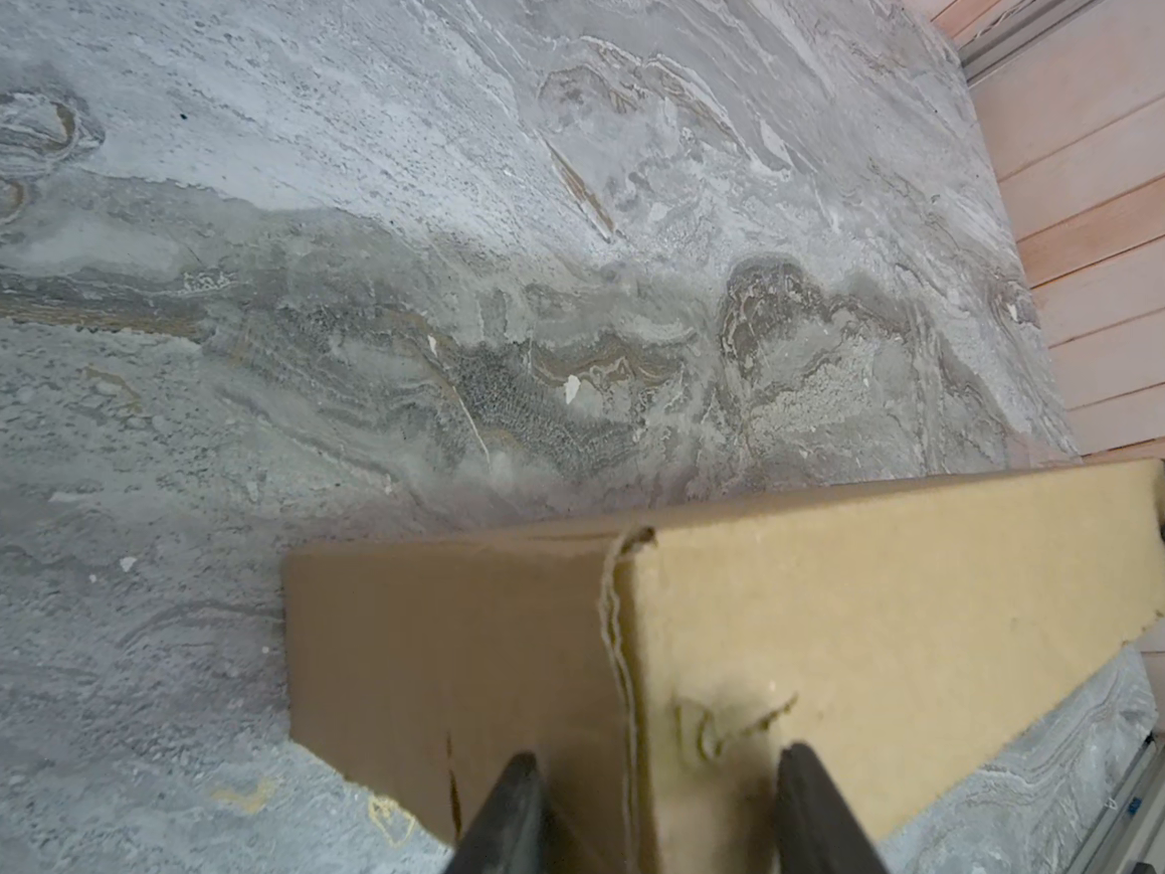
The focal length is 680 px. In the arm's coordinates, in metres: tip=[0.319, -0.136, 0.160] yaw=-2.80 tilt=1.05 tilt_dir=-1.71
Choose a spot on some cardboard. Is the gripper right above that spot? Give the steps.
Cardboard: pixel (884, 619)
Going straight down, the gripper lands at: (653, 793)
Error right in the image ≈ 0.051 m
Error up in the image ≈ 0.025 m
Image right, in the arm's axes = (cos(yaw), sin(yaw)) = (cos(-2.80), sin(-2.80)) = (-0.942, -0.335)
Image up, in the arm's axes = (-sin(yaw), cos(yaw)) = (0.335, -0.942)
Move = error right × image right + error up × image up = 0.051 × (-0.942, -0.335) + 0.025 × (0.335, -0.942) = (-0.040, -0.041) m
Target = tip + move = (0.319, -0.136) + (-0.040, -0.041) = (0.279, -0.177) m
Distance to move = √((-0.040)² + (-0.041)²) = 0.057 m
Lined up (within 0.02 m)? 0.057 ≥ 0.02, so no
